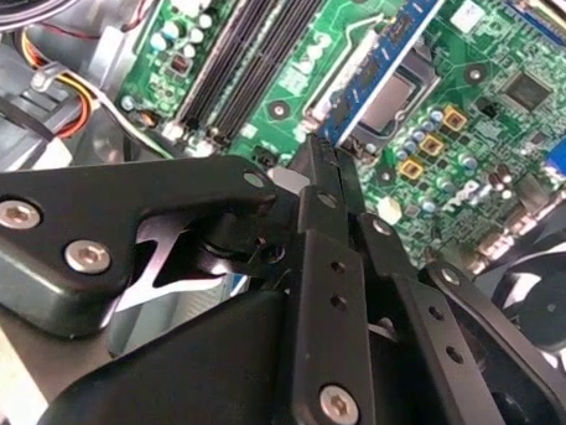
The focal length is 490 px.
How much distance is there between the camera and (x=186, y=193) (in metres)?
0.098

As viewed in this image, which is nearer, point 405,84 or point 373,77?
point 373,77

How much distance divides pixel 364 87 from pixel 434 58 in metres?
0.097

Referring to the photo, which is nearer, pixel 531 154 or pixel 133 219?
pixel 133 219

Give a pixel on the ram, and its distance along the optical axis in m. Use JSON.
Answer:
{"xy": [400, 26], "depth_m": 0.176}

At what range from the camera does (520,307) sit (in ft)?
0.754

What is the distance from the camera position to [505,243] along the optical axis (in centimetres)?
30.8

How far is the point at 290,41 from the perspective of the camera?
0.246 meters

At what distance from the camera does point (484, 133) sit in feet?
0.896

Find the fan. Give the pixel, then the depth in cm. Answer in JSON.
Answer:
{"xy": [559, 291], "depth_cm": 21.5}

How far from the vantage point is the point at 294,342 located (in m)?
0.073

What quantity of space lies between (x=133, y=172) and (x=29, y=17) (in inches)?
5.89

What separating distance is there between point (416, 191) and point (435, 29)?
0.316 feet

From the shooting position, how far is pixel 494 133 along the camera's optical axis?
273 millimetres

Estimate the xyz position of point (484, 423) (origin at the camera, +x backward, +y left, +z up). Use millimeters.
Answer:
(-73, -30, -31)

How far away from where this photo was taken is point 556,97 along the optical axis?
259 mm

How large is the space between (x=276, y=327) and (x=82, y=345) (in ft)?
0.098

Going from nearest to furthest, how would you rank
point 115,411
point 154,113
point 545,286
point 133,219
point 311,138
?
point 115,411 → point 133,219 → point 311,138 → point 545,286 → point 154,113

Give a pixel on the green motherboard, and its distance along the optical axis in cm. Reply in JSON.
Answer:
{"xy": [509, 92], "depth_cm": 25.7}

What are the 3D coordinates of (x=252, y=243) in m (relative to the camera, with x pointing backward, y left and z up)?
(-0.111, 0.007, -0.007)
